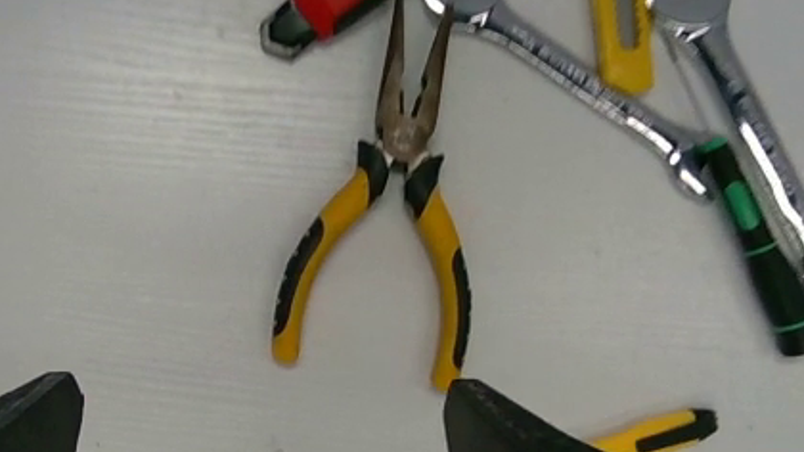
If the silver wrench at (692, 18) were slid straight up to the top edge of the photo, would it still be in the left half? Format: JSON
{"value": "no"}

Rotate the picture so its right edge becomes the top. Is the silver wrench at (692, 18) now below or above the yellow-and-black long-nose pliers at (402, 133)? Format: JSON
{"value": "above"}

